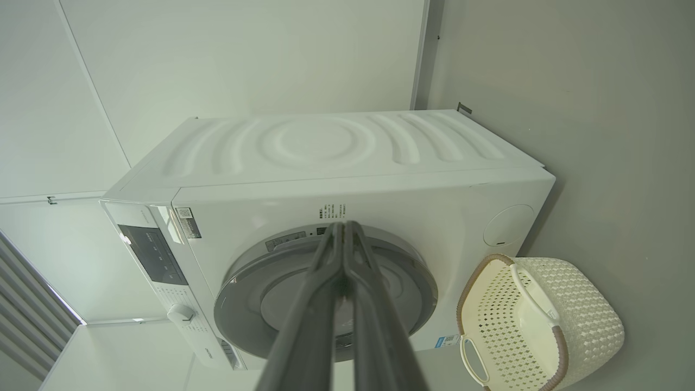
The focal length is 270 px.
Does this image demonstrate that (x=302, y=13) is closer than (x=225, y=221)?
No

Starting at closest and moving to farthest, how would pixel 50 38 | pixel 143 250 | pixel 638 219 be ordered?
1. pixel 638 219
2. pixel 143 250
3. pixel 50 38

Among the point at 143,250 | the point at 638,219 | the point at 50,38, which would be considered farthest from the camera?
the point at 50,38

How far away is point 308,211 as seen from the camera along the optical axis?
0.394 m

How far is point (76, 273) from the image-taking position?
1.126 metres

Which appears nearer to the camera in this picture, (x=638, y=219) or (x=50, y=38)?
(x=638, y=219)

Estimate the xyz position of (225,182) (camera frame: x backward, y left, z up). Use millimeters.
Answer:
(-423, 190, 20)

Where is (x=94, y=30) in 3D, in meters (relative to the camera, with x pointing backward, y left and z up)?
(-0.730, 0.718, 0.472)

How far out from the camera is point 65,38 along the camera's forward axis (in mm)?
714

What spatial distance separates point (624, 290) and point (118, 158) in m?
1.329

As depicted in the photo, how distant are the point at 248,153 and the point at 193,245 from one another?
0.581 ft

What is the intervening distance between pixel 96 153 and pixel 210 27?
582 millimetres

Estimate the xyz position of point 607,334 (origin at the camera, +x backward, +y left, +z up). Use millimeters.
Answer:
(-365, -373, -198)

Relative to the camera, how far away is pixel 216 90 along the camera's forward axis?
863 mm

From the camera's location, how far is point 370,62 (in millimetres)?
911

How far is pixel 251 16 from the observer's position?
779 millimetres

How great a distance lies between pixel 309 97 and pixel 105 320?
146.6 centimetres

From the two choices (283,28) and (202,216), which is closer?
(202,216)

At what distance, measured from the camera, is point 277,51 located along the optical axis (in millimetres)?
856

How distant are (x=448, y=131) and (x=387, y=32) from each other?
50.1 centimetres

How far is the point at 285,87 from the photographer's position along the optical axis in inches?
35.42

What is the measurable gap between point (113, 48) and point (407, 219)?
0.976m

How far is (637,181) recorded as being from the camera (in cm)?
32.8
